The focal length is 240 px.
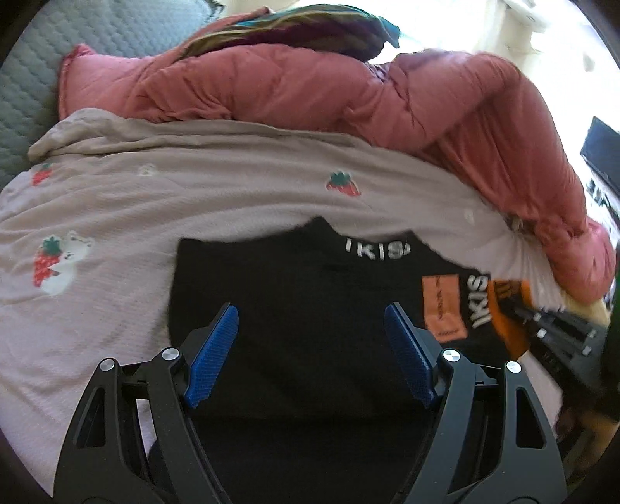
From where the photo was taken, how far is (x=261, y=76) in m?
0.339

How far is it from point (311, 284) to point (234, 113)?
0.348 m

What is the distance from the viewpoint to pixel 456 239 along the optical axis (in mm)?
345

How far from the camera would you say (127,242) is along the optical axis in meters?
0.201

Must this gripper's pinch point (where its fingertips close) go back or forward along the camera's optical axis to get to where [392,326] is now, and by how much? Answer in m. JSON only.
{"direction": "back", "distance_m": 0.028}

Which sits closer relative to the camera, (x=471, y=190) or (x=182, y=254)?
(x=182, y=254)

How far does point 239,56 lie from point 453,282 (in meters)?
0.488

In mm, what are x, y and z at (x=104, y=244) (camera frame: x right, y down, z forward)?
(-226, -4, 190)

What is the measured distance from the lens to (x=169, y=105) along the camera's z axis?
318mm

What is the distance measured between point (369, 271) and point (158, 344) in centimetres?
21.4

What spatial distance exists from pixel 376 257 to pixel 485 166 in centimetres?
43.5

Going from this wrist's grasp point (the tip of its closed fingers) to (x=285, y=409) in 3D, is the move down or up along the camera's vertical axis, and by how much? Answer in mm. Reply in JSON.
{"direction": "down", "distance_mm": 68}

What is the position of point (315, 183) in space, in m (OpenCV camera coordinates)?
(0.007, -0.096, 0.350)

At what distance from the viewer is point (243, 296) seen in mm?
191

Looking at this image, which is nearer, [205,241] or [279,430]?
[279,430]

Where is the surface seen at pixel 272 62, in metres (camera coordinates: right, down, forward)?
(-0.071, -0.350, 0.347)

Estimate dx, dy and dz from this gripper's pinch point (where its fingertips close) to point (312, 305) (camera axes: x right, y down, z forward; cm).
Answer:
(0.2, 1.5, 7.2)

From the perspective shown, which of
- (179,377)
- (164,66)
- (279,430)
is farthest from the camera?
(164,66)

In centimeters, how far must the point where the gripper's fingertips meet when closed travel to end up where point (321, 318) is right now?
7.0

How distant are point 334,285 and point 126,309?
197 mm

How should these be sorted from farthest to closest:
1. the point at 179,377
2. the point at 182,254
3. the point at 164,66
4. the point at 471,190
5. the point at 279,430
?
the point at 471,190 → the point at 164,66 → the point at 182,254 → the point at 279,430 → the point at 179,377

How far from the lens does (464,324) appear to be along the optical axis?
0.187 m

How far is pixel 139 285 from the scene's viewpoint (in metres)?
0.180

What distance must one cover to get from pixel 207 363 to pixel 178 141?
15.72 inches

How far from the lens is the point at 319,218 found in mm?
274

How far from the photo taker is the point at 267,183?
0.315 metres

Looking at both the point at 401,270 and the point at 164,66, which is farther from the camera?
the point at 164,66
